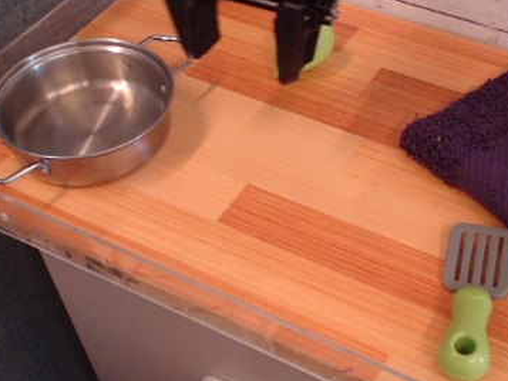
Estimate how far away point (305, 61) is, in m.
0.46
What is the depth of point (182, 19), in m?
0.44
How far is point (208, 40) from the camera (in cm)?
47.1
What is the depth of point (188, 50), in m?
0.46
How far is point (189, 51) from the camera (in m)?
0.46
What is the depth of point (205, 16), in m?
0.46
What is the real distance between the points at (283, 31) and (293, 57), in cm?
1.5
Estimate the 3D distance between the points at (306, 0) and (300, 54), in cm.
3.0
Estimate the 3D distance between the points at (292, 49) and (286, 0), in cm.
2.6
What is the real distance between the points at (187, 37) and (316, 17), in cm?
7.5
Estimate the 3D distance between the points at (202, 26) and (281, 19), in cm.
6.3
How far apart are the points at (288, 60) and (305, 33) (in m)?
0.02
